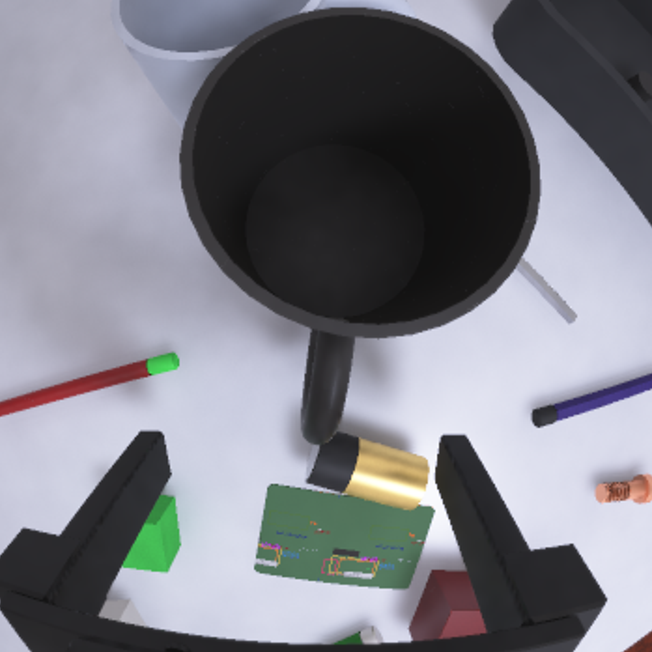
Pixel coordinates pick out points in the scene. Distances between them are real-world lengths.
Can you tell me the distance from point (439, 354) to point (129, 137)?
18.4cm

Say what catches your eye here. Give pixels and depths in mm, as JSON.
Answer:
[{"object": "battery", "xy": [368, 471], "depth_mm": 162}, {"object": "block", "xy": [157, 538], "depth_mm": 155}, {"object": "pencil", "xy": [598, 398], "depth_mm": 185}, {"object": "card", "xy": [340, 538], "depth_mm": 188}, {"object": "pen", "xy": [79, 385], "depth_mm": 171}, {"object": "mug", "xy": [359, 182], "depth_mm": 179}]

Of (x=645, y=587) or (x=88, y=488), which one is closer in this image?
(x=88, y=488)

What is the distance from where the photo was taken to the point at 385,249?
0.181 metres

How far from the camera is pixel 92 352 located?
0.178 metres

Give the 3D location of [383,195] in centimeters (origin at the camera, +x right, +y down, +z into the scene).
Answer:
(2.6, -5.9, 18.0)

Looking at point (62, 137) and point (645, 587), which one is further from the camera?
point (645, 587)

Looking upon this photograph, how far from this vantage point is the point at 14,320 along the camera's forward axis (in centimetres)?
17.5

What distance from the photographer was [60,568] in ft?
0.228

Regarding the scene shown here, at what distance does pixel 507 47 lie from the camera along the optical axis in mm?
176

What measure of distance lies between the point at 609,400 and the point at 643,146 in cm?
13.7

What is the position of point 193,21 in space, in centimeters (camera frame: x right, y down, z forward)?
(-5.6, -13.4, 14.1)

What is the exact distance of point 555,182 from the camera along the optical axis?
18.9 cm

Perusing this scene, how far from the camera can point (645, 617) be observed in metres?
0.209

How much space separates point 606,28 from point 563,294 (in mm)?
199

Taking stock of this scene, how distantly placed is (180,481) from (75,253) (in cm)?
12.4

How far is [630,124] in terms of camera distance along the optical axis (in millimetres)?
152
